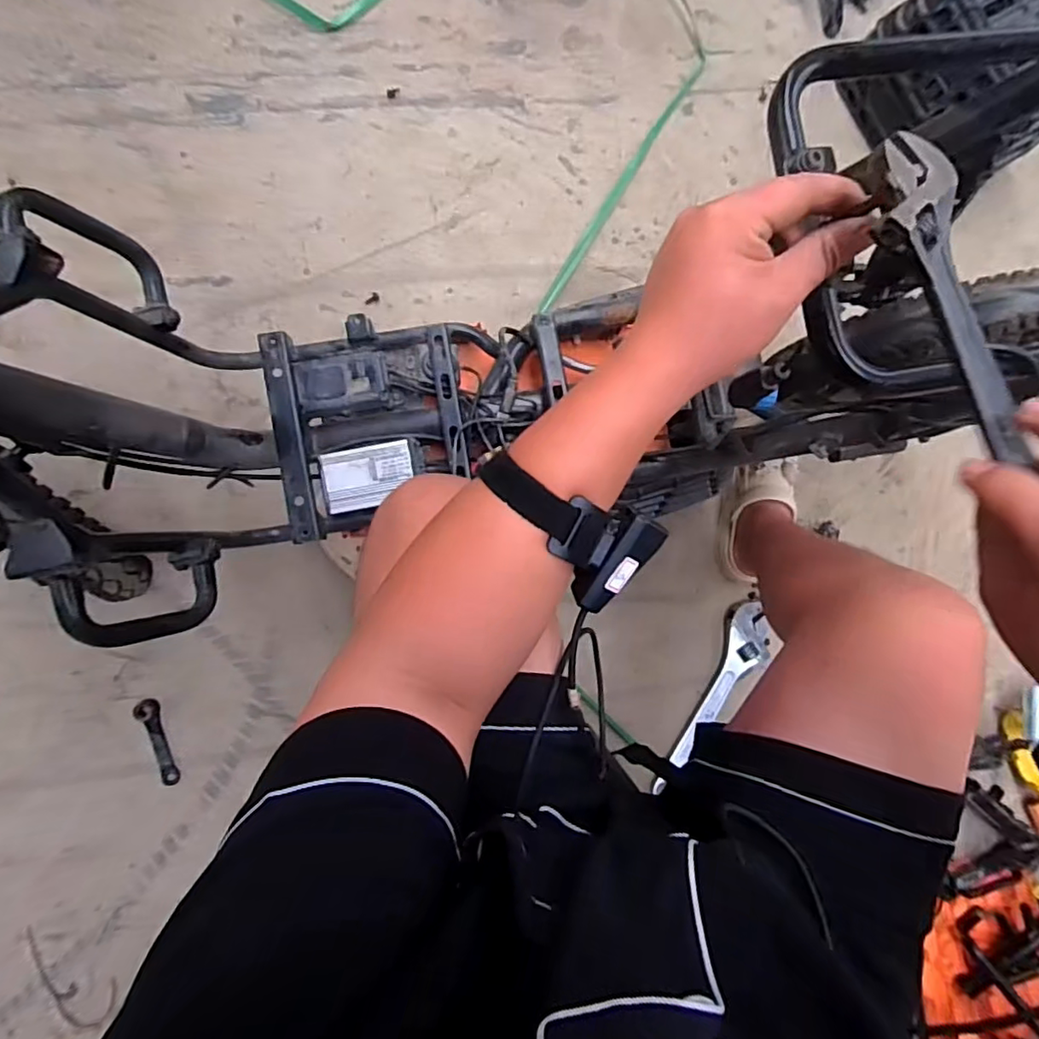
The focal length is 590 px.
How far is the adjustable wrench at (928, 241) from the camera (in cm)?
26.4
